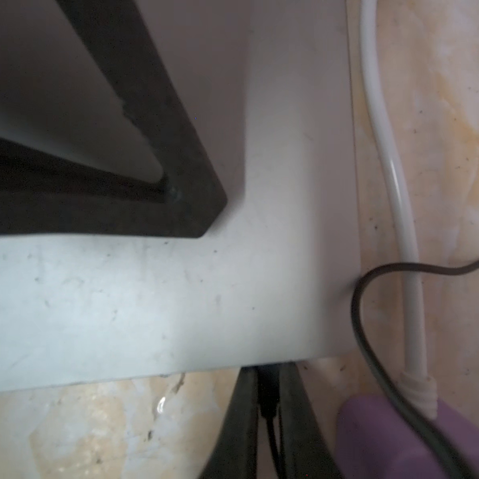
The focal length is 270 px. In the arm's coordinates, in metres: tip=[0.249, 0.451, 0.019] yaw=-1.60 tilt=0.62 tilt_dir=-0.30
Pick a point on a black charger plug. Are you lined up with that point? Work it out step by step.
Black charger plug: pixel (268, 392)
Going straight down, the gripper lands at: (266, 388)
Error right in the image ≈ 0.000 m
Error up in the image ≈ 0.000 m
Image right, in the arm's axes = (cos(yaw), sin(yaw)) = (cos(-1.60), sin(-1.60)) = (-0.029, -1.000)
Image up, in the arm's axes = (-sin(yaw), cos(yaw)) = (1.000, -0.029)
Move = error right * image right + error up * image up = 0.000 * (-0.029, -1.000) + 0.000 * (1.000, -0.029) = (0.000, 0.000) m
Goal = tip + move = (0.249, 0.451) + (0.000, 0.000) = (0.249, 0.451) m
Distance to move = sqrt(0.000^2 + 0.000^2) = 0.000 m
Lined up (within 0.02 m)? 0.000 < 0.02, so yes
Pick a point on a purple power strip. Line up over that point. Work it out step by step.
Purple power strip: pixel (383, 438)
Going straight down, the gripper lands at: (266, 388)
Error right in the image ≈ 0.031 m
Error up in the image ≈ -0.007 m
Image right, in the arm's axes = (cos(yaw), sin(yaw)) = (cos(-1.60), sin(-1.60)) = (-0.029, -1.000)
Image up, in the arm's axes = (-sin(yaw), cos(yaw)) = (1.000, -0.029)
Move = error right * image right + error up * image up = 0.031 * (-0.029, -1.000) + (-0.007) * (1.000, -0.029) = (-0.008, -0.031) m
Goal = tip + move = (0.249, 0.451) + (-0.008, -0.031) = (0.241, 0.420) m
Distance to move = sqrt((-0.008)^2 + (-0.031)^2) = 0.032 m
Lined up to begin with (within 0.02 m)? 0.032 >= 0.02, so no
